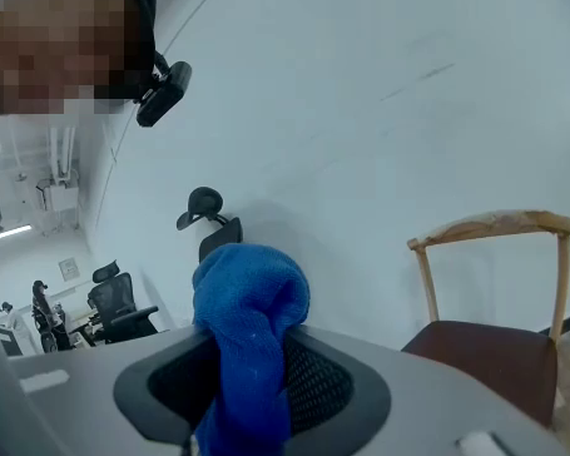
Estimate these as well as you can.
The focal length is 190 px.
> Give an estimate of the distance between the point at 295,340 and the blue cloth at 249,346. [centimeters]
around 2.2 cm
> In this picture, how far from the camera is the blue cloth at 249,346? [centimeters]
around 8.2 cm
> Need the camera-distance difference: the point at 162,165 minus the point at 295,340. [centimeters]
around 96.4 cm
